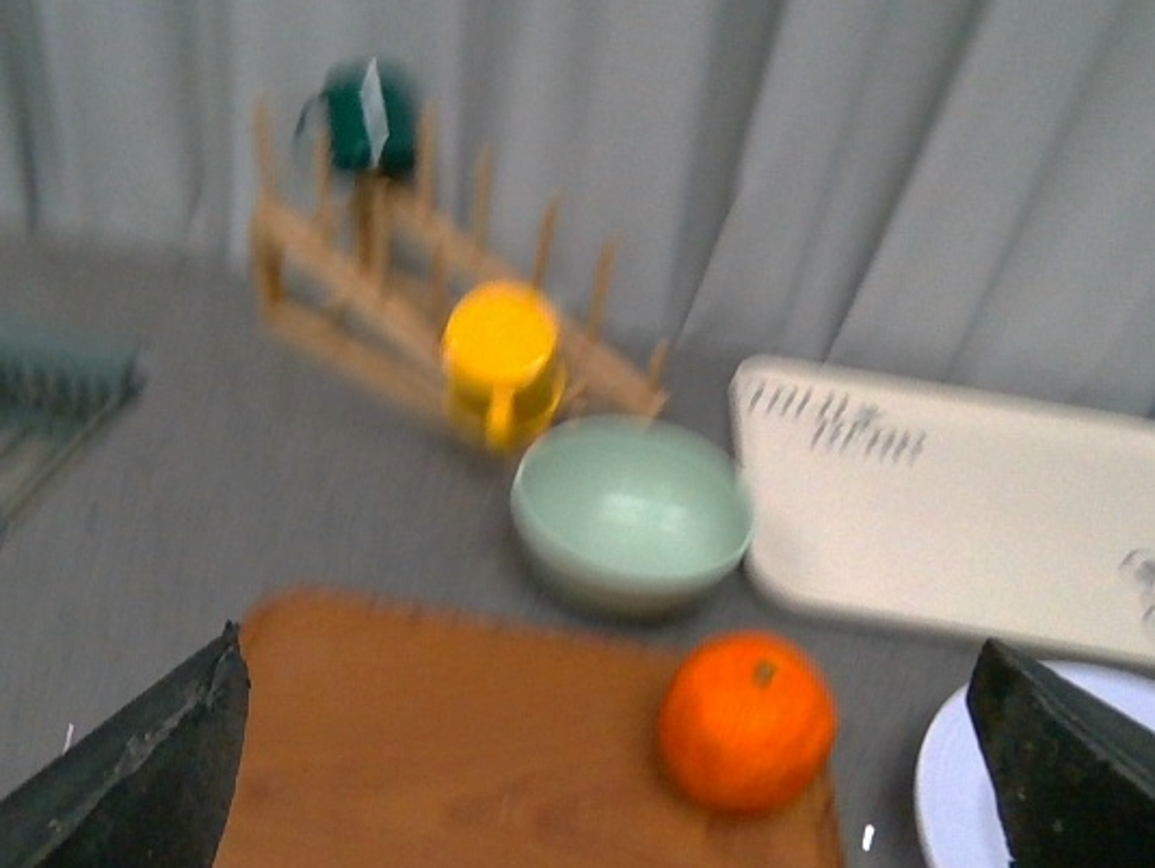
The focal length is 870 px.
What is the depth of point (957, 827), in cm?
38.1
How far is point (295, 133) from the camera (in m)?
0.698
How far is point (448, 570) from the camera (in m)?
0.514
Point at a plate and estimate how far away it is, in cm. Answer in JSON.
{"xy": [954, 795], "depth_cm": 39.4}
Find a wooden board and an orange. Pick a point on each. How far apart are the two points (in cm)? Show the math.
Wooden board: pixel (459, 838), depth ~ 37.3 cm
Orange: pixel (747, 715), depth ~ 36.0 cm
Gap in the image plane ~ 13.4 cm
Depth gap = 37.3 - 36.0 = 1.3 cm
Total distance = sqrt(gap in the image plane**2 + depth gap**2) = sqrt(13.4**2 + 1.3**2) = 13.5 cm
